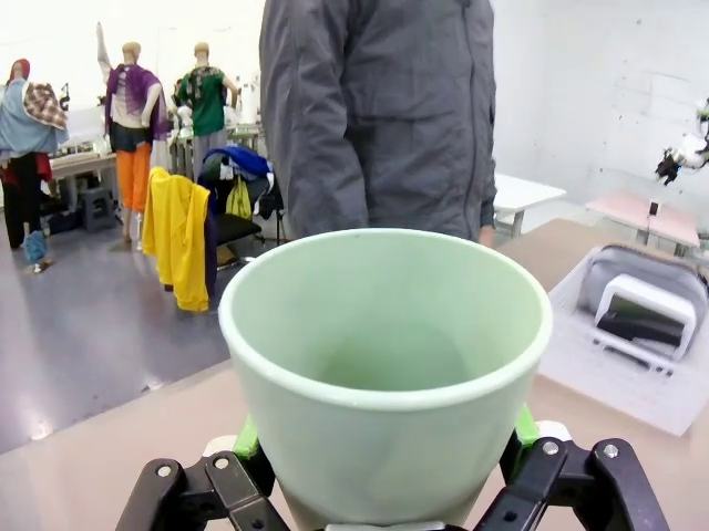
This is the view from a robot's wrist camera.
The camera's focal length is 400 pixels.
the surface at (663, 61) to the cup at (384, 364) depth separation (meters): 1.9
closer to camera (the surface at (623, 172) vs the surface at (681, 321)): surface at (681, 321)
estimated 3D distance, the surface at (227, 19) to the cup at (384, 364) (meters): 5.0
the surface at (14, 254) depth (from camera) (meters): 2.6
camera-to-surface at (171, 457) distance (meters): 0.3
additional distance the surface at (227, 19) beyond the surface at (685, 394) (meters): 3.6
